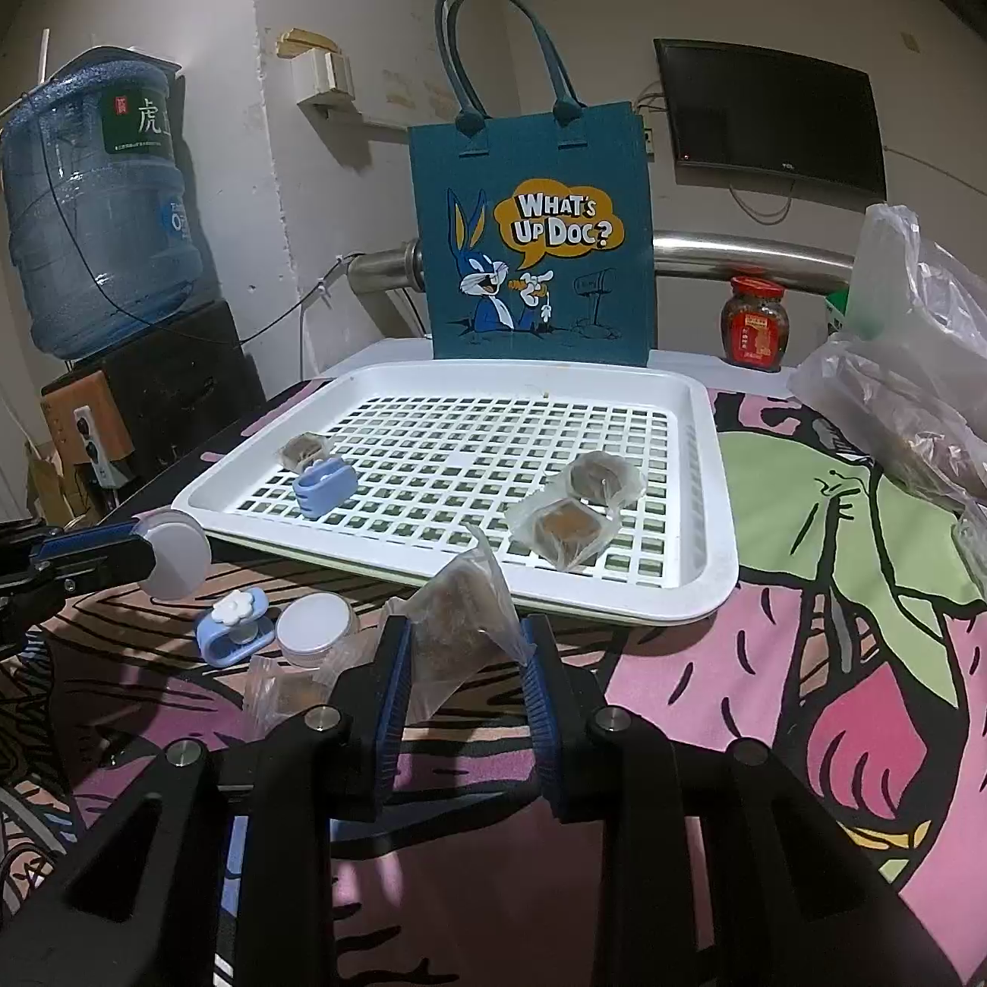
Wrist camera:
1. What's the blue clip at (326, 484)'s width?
Roughly 3.9 cm.
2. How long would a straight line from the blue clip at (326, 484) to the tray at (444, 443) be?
Roughly 9.8 cm.
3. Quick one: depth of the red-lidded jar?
Roughly 40.4 cm.
